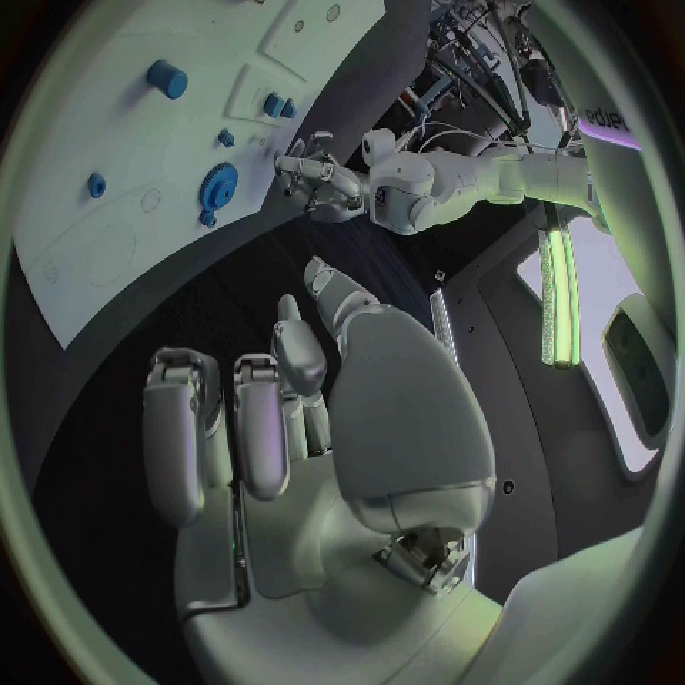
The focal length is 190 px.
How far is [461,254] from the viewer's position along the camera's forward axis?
94.71 inches

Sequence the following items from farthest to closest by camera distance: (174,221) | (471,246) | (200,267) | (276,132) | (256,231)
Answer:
1. (471,246)
2. (256,231)
3. (200,267)
4. (276,132)
5. (174,221)

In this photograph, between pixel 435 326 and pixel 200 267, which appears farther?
pixel 435 326

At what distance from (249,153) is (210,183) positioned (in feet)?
0.252

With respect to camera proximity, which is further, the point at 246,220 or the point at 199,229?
the point at 246,220

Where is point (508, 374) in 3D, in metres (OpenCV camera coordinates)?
(1.502, 0.234, 1.274)

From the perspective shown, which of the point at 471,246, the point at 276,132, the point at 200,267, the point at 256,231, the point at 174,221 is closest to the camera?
the point at 174,221

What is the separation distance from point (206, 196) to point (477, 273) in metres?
2.978

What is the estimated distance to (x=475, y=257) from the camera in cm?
235.1

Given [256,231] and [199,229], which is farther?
[256,231]

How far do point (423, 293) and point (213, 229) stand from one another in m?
2.989

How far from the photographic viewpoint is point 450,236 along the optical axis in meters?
2.318

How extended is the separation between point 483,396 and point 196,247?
1996mm

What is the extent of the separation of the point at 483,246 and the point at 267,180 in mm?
3118

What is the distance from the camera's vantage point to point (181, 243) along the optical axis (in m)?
0.215

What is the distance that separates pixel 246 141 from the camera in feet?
0.631

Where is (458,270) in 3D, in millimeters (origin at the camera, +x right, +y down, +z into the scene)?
(1877, -878, 2542)

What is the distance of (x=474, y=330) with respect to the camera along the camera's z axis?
6.014 feet

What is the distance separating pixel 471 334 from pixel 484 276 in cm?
80.7

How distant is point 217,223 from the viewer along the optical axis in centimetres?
27.2

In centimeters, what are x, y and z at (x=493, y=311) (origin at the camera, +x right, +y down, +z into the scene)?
(173.5, -26.4, 171.4)

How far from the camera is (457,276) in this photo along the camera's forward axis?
2.545m

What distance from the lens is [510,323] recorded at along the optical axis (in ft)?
4.798
